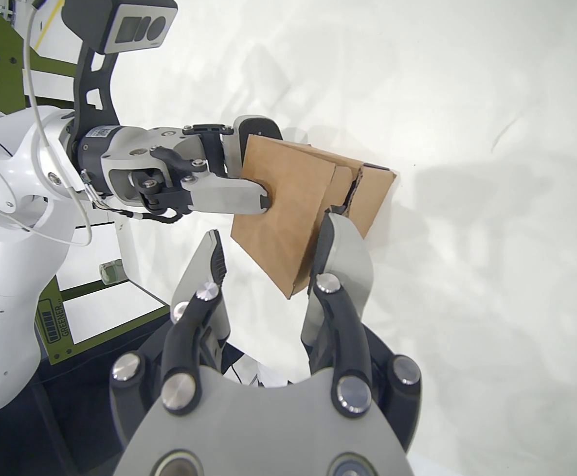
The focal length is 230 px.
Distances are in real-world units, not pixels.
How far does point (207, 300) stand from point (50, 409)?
826 mm

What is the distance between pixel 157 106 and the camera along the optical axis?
33.6 centimetres

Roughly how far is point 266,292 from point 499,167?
0.255 metres

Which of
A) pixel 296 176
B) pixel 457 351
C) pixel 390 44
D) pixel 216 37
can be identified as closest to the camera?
pixel 296 176

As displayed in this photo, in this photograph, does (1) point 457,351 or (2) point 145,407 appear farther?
(1) point 457,351

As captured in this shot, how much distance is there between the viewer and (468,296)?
7.09 inches

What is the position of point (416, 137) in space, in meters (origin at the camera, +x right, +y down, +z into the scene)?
(0.094, -0.075, 0.173)

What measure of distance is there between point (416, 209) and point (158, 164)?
0.192m

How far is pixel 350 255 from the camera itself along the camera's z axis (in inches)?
3.78

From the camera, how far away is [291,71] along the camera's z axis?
0.211 m

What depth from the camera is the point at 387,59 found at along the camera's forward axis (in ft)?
0.554

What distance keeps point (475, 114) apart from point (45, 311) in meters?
0.772

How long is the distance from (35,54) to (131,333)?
2.317ft

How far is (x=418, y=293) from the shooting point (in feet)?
0.656

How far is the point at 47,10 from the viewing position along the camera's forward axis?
86.96 inches

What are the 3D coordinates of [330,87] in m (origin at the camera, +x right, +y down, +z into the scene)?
(0.035, -0.130, 0.197)

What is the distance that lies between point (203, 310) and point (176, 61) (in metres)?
0.359

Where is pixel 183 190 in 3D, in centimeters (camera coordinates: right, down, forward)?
(-7.0, -3.1, 14.6)

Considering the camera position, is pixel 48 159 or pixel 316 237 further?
pixel 48 159

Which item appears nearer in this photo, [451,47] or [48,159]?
[451,47]

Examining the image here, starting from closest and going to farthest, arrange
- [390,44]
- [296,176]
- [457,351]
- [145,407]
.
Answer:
[145,407] < [296,176] < [390,44] < [457,351]

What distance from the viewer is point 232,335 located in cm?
36.7

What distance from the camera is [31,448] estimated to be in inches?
16.77
